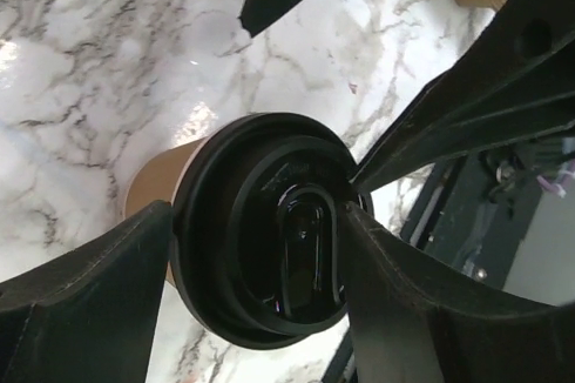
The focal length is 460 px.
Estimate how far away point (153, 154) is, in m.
0.247
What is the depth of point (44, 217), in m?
0.216
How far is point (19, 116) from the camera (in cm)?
21.0
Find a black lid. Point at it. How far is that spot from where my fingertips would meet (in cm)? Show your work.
Where the fingertips would meet: pixel (253, 212), depth ≈ 14.9 cm
Black lid: pixel (263, 189), depth ≈ 15.1 cm
Ahead = object depth - fingertip depth = 15.1 - 14.9 = 0.2 cm
Right of the fingertips ≈ 0.3 cm
Down from the fingertips ≈ -0.7 cm
Straight-line distance = √(ahead² + right² + down²) = √(0.2² + 0.3² + (-0.7)²) = 0.8 cm
